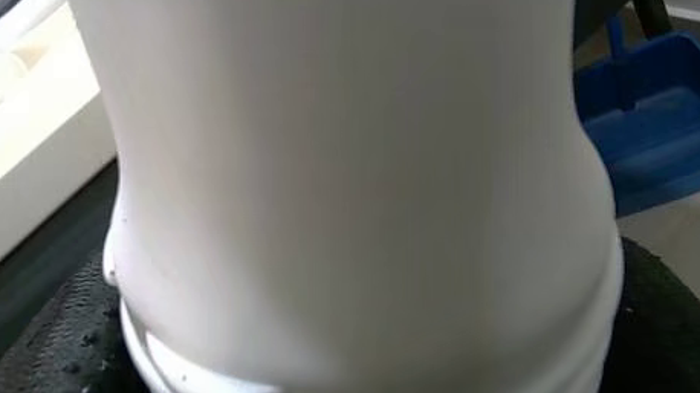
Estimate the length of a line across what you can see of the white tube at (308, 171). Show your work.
True span ≈ 4.9 cm
Edge pixels: (122, 185), (593, 151)
Apparent span = √((593 - 122)² + (185 - 151)²) = 472 px
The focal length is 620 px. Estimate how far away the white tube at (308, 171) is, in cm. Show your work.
Depth = focal length × true span / apparent span = 620 × 4.9 / 472 = 6.4 cm
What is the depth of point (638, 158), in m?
0.925
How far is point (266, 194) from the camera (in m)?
0.059
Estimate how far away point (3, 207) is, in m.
0.307
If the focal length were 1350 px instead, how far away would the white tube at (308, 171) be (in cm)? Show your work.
Depth = focal length × true span / apparent span = 1350 × 4.9 / 472 = 14.0 cm
